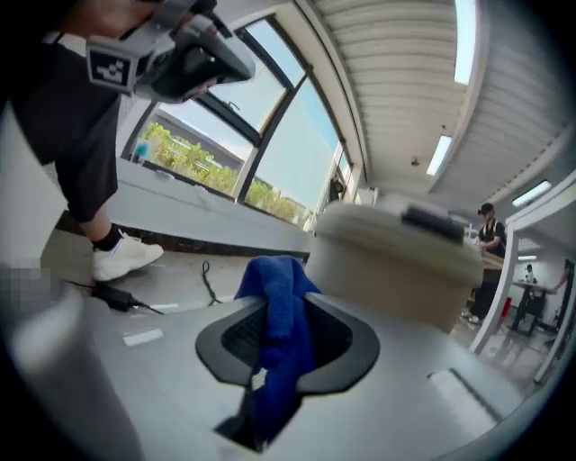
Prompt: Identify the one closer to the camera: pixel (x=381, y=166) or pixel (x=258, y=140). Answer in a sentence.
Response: Pixel (x=381, y=166) and pixel (x=258, y=140) differ in depth, and the closer of them is pixel (x=258, y=140).

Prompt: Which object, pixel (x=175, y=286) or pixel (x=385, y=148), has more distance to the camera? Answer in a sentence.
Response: For pixel (x=175, y=286) versus pixel (x=385, y=148), the deeper object is pixel (x=385, y=148).

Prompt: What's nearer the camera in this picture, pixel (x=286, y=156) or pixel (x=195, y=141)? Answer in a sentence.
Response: Out of pixel (x=286, y=156) and pixel (x=195, y=141), closest to the camera is pixel (x=195, y=141).

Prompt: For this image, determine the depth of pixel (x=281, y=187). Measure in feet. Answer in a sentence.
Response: The photo places pixel (x=281, y=187) at a depth of 5.3 ft.

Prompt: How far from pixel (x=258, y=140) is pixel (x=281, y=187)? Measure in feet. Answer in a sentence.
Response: The distance from pixel (x=281, y=187) to pixel (x=258, y=140) is 2.0 ft.

